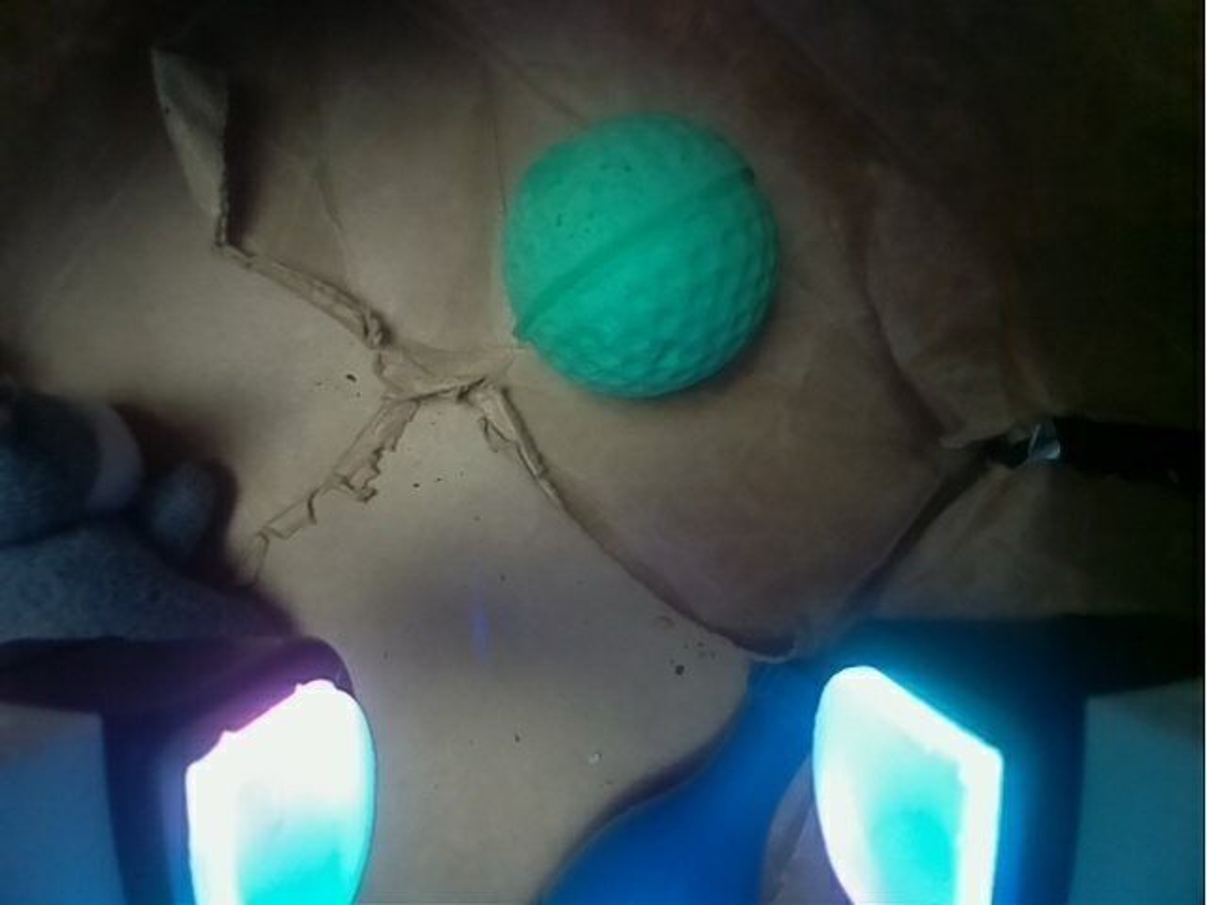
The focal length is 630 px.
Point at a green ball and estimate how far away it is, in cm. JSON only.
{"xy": [642, 255], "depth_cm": 8.1}
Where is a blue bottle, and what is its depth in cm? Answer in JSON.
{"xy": [736, 813], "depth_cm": 10.0}
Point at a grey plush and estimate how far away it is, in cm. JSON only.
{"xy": [76, 538], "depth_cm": 8.6}
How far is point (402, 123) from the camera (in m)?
0.105
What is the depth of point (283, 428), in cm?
11.2
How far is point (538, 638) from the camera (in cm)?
11.3
